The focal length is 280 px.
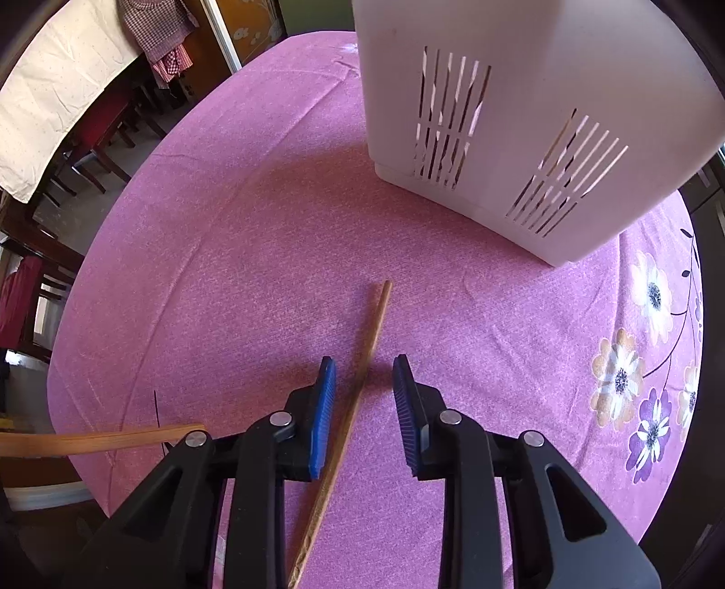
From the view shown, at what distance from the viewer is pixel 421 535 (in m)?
0.103

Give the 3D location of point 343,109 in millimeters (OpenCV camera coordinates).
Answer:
(-13, -147, 181)

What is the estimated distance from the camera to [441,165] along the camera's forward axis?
11.8cm

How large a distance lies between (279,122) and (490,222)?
0.568 feet

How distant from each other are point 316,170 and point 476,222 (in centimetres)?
10.4

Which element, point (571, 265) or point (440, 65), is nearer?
point (440, 65)

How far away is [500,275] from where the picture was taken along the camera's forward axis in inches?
5.39

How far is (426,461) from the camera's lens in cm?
6.7

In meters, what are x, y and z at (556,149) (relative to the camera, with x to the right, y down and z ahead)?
(0.070, -0.054, 0.071)

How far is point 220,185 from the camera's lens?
16.9cm

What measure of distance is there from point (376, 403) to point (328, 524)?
7.2cm

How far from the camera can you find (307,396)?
0.313 ft

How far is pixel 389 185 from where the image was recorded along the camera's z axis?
0.515 ft

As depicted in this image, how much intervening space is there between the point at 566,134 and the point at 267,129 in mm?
201

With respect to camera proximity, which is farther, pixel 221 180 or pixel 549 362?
pixel 221 180

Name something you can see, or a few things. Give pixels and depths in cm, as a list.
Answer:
- holder (522, 113): 6.7 cm
- pink flowered tablecloth (216, 234): 15.7 cm
- chopstick (369, 344): 13.2 cm

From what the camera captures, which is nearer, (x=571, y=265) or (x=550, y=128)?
(x=550, y=128)

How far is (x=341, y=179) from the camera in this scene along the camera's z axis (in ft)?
0.527
